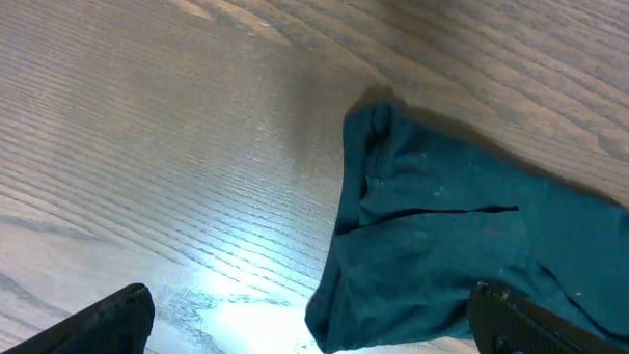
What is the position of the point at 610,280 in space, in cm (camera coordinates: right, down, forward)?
(22.4, 7.9, 25.2)

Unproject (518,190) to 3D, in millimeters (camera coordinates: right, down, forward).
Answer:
(151, 10, 249)

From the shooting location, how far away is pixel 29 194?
250 mm

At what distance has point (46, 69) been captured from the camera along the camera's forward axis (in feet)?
0.81

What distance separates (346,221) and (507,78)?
0.525 ft

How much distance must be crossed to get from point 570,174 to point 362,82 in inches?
6.77

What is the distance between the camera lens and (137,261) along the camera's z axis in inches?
9.93

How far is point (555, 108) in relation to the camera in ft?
0.82

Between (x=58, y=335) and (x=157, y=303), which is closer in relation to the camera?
(x=58, y=335)

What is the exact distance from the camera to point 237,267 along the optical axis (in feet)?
0.83

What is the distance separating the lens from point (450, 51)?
0.818 ft

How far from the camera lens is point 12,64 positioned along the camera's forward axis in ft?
0.81

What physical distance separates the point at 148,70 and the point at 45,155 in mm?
101

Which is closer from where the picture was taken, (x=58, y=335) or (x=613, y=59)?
(x=58, y=335)

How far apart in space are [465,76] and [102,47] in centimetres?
26.9

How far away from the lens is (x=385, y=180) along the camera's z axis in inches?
9.77

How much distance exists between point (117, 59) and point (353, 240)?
0.22 meters

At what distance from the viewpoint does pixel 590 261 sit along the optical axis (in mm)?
252

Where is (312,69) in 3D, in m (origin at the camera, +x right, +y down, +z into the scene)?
(-0.001, -0.079, 0.249)

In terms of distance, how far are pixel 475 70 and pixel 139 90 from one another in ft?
0.82
